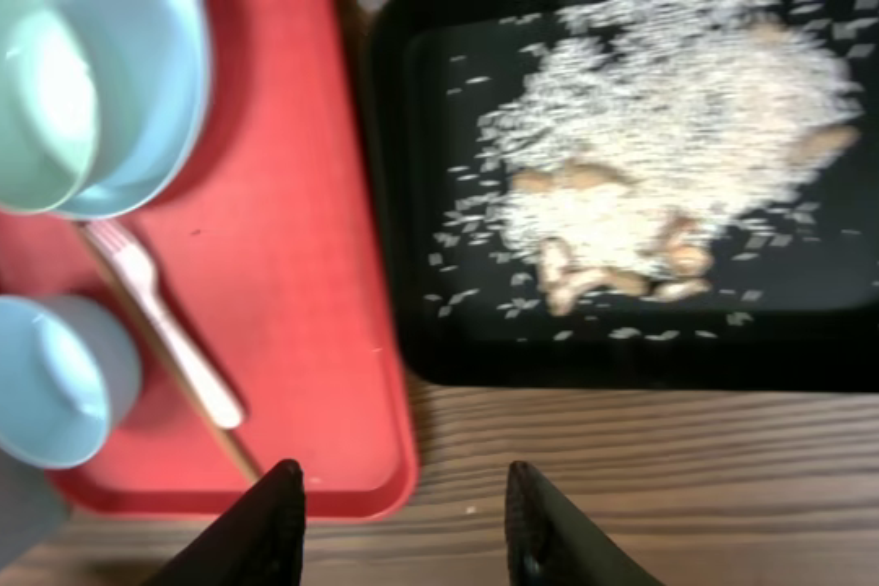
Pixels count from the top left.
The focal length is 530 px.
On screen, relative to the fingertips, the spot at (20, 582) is lower.
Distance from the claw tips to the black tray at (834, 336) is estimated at 26.8 cm.
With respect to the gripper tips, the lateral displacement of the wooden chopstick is 12.4 cm left.
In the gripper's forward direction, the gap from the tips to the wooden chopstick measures 21.5 cm.
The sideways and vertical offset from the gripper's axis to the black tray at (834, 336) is 21.1 cm right and 5.6 cm down.
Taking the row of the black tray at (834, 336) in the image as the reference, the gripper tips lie below it.
